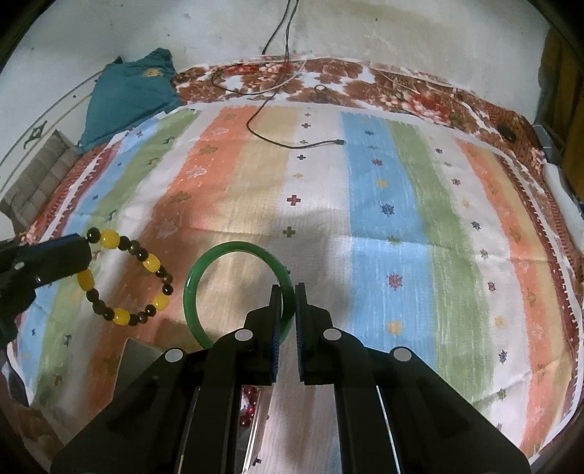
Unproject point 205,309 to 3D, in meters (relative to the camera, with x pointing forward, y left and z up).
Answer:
(0.245, 0.102, -0.084)

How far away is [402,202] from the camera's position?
328 millimetres

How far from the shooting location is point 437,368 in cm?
19.1

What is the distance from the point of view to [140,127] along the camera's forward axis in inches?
19.49

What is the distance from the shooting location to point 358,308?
24.1cm

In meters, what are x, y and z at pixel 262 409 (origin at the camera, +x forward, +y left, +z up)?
(0.177, 0.029, -0.172)

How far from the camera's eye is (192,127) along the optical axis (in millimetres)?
476

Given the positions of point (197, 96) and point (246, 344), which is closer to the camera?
point (246, 344)

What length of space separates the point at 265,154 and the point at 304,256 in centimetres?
22.6

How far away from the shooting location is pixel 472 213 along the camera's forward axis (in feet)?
1.052

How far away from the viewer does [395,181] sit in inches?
14.00

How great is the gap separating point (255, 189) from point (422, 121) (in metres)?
0.544

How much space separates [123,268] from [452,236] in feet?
1.685

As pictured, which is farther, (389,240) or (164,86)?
(164,86)

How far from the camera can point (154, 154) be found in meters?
0.427

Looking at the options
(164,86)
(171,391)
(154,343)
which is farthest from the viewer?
(164,86)

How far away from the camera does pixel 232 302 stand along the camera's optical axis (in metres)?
0.251

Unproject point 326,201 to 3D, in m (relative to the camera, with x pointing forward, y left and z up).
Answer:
(0.329, -0.052, 0.056)

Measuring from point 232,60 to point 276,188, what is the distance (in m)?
0.795

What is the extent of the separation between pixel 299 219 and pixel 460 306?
262 mm

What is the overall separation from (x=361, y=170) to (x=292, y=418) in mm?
381

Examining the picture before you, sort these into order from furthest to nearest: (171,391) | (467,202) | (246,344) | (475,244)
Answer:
1. (467,202)
2. (475,244)
3. (246,344)
4. (171,391)

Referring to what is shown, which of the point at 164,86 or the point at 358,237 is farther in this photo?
the point at 164,86
